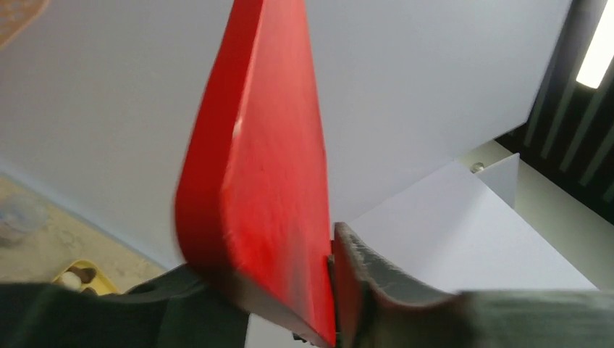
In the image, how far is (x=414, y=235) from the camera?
93.6 centimetres

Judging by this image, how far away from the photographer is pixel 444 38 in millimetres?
728

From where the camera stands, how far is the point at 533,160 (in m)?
2.553

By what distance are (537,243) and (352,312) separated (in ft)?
3.047

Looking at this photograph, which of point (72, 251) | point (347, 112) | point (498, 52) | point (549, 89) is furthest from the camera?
point (549, 89)

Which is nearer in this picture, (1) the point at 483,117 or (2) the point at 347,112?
(2) the point at 347,112

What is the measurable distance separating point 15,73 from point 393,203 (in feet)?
3.114

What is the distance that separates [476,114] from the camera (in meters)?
0.961

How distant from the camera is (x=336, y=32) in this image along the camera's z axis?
608 mm

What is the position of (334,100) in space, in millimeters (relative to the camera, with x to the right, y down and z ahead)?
(51, -173, 707)

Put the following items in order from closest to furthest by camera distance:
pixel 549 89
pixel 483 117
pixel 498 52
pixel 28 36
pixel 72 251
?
pixel 28 36 → pixel 72 251 → pixel 498 52 → pixel 483 117 → pixel 549 89

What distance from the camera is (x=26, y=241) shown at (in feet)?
1.609

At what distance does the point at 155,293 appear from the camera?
68 millimetres

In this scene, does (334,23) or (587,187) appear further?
(587,187)

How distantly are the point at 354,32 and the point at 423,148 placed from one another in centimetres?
47.4

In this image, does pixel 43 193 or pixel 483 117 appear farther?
pixel 483 117

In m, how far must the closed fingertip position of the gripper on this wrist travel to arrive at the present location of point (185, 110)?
0.537

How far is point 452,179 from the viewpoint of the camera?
39.77 inches

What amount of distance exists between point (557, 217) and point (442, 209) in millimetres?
1925

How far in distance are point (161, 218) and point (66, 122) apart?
11.40 inches

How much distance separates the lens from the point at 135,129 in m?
0.589

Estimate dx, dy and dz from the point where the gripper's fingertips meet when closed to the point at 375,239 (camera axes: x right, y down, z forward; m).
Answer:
(0.207, 0.171, 0.825)

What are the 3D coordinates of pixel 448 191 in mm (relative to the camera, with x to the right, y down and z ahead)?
(437, 45, 990)

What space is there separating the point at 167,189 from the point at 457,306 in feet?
2.456

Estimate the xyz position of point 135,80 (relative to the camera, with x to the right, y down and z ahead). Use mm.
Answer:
(-308, -167, 537)

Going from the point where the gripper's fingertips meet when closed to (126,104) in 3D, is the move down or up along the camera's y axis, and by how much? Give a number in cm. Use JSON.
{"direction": "up", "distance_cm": 15.6}

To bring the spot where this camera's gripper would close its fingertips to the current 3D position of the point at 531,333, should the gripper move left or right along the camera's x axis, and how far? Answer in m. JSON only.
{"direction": "right", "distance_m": 0.029}
